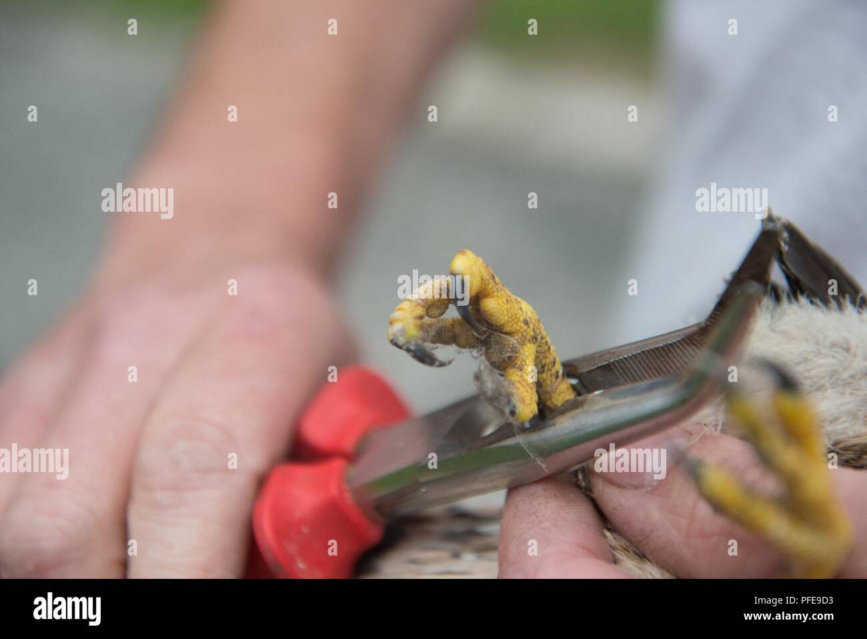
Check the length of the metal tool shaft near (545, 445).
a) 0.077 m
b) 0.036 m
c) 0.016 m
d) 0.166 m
a

